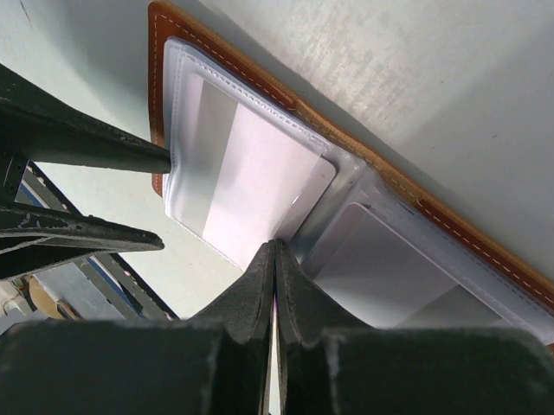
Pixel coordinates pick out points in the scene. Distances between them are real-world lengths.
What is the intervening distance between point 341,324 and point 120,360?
51 mm

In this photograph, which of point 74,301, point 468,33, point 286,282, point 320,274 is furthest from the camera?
point 74,301

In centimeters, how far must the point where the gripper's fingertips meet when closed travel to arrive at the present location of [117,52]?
10.3

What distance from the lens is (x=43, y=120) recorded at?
0.126 metres

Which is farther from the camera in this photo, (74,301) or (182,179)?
(74,301)

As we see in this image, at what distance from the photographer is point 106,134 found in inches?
5.34

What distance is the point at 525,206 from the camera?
0.285 feet

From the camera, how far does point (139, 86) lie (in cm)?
15.6

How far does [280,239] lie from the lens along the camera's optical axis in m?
0.140

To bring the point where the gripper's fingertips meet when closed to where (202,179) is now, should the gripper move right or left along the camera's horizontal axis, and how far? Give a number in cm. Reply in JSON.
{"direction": "left", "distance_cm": 2.8}

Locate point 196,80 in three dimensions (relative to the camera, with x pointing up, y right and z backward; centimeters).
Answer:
(4.0, -2.6, -11.8)

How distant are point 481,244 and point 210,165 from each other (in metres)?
0.092

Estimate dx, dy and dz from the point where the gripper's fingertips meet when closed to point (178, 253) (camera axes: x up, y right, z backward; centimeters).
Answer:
(-1.2, -6.0, -8.2)

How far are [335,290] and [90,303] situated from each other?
1.544 feet

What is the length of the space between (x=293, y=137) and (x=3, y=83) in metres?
0.097

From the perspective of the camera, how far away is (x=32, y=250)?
152mm

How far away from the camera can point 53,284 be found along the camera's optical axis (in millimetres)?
622

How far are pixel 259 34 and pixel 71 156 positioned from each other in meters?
0.097

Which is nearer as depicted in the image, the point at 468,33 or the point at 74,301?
the point at 468,33

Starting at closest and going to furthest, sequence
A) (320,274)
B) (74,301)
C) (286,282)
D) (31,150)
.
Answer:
(286,282) < (320,274) < (31,150) < (74,301)

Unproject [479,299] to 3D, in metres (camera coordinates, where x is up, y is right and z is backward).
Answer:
(-0.024, 0.052, -0.094)

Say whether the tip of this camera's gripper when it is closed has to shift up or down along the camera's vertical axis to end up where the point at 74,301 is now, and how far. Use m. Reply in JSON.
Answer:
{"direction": "down", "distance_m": 0.128}

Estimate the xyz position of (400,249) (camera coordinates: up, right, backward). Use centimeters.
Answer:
(-1.1, 3.3, -10.1)

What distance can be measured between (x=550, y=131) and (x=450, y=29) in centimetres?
2.9

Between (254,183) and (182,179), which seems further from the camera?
(182,179)

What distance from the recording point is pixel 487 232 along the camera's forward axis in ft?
0.316

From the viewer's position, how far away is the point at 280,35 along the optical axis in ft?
0.332
